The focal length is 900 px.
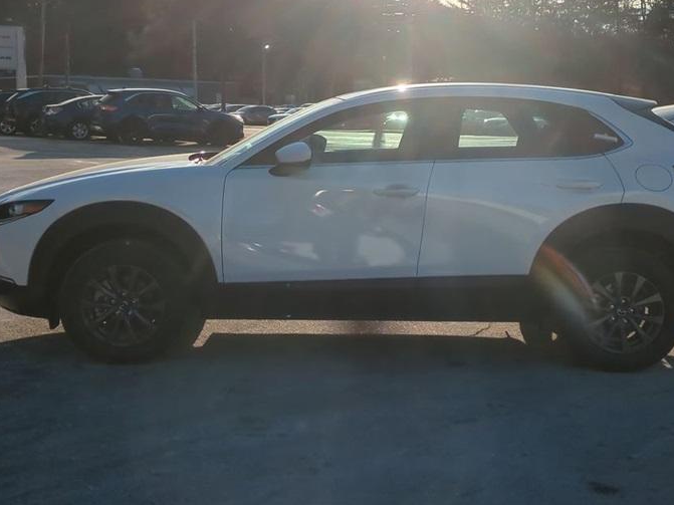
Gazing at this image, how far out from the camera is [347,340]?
6037 mm

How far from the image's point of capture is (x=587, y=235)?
5.15 meters

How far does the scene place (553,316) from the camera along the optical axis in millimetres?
5253

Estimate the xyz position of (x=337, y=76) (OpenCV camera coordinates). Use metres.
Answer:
(0.00, -15.52, 78.84)

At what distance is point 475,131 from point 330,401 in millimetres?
1841

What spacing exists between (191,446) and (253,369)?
120 cm

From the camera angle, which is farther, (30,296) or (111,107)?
(111,107)

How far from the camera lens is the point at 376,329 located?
20.7ft

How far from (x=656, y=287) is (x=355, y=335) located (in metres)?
2.01

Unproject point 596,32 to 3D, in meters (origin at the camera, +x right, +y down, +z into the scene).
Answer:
(17.63, -14.95, 60.09)

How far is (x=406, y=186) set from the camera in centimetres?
517

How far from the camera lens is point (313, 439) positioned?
4293 mm

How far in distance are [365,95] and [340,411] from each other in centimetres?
196

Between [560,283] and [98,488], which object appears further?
[560,283]

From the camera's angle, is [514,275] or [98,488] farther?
[514,275]

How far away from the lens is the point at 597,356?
17.2 ft

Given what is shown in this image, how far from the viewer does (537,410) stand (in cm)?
468

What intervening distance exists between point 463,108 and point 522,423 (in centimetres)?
193

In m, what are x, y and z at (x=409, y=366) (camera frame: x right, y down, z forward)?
(0.44, 0.69, 5.46)

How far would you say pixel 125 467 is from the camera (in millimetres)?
3967

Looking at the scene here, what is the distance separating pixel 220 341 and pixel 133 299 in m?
0.89

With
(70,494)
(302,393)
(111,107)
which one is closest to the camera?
(70,494)

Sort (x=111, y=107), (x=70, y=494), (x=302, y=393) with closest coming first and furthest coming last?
(x=70, y=494), (x=302, y=393), (x=111, y=107)
